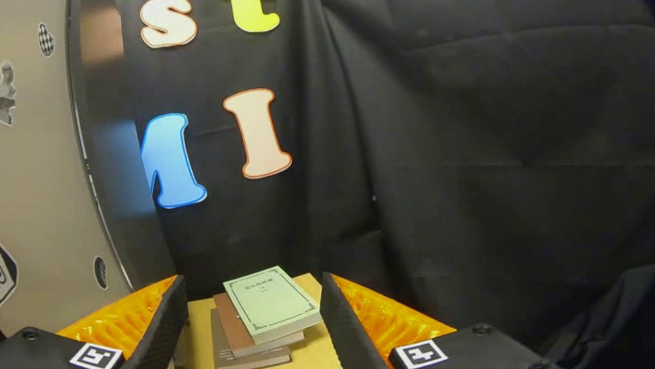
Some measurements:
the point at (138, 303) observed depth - 9.9 cm
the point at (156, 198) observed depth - 72.4 cm
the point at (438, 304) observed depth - 82.0 cm
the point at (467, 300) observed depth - 74.9 cm
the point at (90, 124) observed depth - 25.5 cm
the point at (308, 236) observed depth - 102.0 cm
